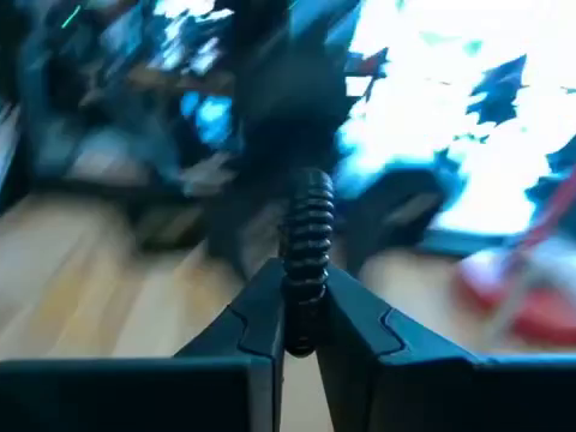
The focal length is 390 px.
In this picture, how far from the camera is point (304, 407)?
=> 29.4 centimetres
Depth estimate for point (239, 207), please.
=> 19.9 centimetres
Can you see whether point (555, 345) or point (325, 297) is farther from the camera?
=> Point (555, 345)
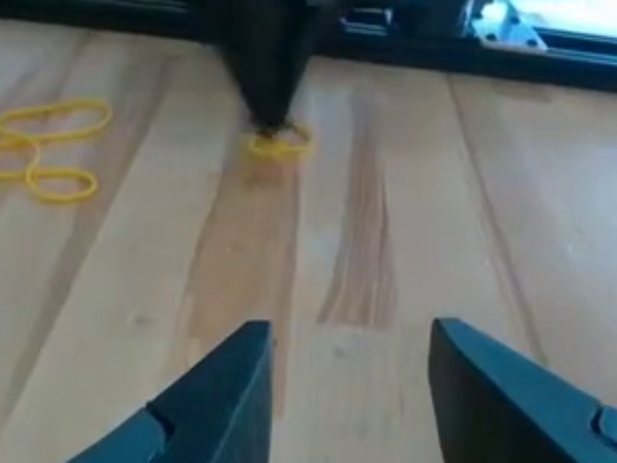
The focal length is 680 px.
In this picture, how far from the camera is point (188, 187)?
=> 33.2 centimetres
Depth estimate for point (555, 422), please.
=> 7.0 centimetres
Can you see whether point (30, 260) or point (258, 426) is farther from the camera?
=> Point (30, 260)
